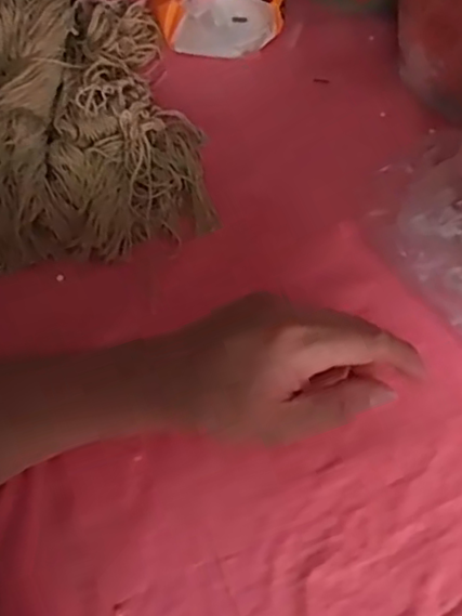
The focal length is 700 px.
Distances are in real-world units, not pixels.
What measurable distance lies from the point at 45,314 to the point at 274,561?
0.231 m

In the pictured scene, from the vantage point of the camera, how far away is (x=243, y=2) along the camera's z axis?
2.006ft

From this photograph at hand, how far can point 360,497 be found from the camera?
1.450 ft

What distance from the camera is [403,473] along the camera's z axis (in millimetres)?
447

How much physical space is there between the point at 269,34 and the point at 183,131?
0.134 m

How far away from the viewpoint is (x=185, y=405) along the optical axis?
397mm

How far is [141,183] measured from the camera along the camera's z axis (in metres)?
0.539

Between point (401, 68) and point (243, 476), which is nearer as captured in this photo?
point (243, 476)

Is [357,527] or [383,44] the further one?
[383,44]

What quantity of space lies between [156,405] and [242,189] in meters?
0.256

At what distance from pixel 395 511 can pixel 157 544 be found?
0.470 ft

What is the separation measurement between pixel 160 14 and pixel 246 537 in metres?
0.469

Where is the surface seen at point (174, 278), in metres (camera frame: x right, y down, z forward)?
(-0.042, -0.022, 0.517)

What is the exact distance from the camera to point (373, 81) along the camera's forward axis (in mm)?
613

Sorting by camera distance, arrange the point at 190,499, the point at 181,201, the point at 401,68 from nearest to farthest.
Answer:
the point at 190,499
the point at 181,201
the point at 401,68

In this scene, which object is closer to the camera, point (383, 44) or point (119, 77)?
point (119, 77)

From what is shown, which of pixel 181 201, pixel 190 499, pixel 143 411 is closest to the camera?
pixel 143 411

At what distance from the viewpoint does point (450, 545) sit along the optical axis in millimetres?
428

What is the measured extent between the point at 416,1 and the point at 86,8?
31.0 centimetres

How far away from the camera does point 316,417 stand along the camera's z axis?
0.401 m

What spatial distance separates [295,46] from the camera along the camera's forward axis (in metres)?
0.617

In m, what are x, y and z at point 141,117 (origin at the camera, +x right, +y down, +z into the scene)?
(-0.072, -0.152, 0.541)

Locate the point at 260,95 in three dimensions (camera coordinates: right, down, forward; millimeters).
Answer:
(26, -191, 611)
